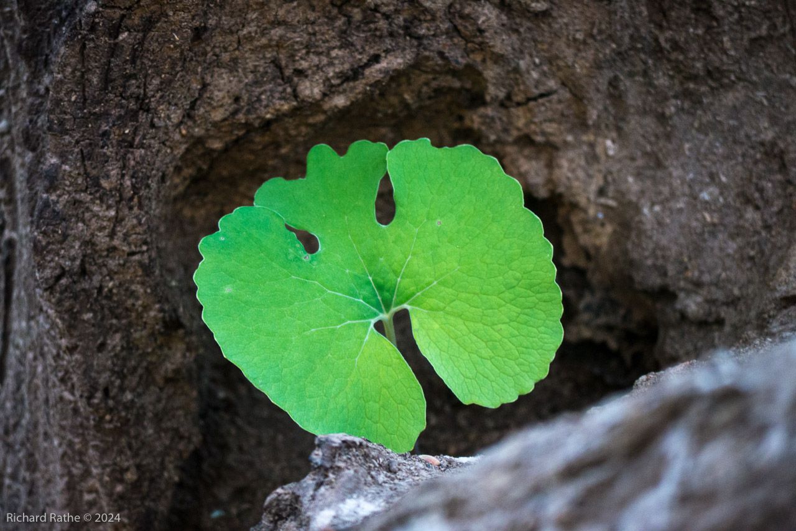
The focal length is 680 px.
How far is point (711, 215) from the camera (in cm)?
26.7
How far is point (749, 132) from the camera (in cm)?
26.0
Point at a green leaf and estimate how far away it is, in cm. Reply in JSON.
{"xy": [382, 276], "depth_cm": 22.9}
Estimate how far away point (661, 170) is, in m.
0.28
